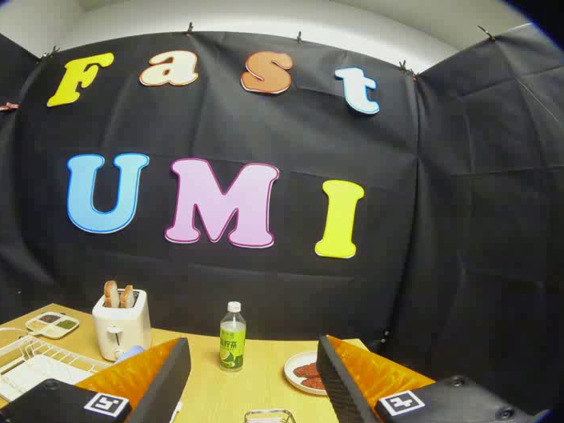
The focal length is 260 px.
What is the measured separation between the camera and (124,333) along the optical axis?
0.425 metres

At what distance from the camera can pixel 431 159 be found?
92.7 centimetres

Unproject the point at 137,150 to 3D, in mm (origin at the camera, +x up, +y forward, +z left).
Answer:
(240, 743, 464)

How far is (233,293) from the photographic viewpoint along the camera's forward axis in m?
0.775

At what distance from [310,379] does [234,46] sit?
51.07 inches

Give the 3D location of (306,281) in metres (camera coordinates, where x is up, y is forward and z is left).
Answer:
(-0.261, 0.833, -0.082)

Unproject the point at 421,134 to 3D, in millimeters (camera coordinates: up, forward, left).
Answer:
(396, 989, -611)

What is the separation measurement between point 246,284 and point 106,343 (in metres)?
0.471

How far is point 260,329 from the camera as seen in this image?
0.784 m

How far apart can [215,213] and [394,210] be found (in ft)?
2.117

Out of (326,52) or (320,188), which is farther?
(326,52)

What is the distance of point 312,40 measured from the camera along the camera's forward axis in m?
0.961

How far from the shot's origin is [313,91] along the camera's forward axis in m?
0.911

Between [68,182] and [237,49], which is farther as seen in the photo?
[237,49]

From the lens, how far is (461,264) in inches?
28.44

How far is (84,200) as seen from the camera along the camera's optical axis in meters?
0.687

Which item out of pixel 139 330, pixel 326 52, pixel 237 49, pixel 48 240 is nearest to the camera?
pixel 139 330

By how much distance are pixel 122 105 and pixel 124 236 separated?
21.34 inches

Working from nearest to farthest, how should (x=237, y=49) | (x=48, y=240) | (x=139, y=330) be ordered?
(x=139, y=330)
(x=48, y=240)
(x=237, y=49)

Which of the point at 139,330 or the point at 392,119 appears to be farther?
the point at 392,119

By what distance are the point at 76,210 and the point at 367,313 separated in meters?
1.129

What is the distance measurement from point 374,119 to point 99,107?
1.052 meters

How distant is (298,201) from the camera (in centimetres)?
84.9
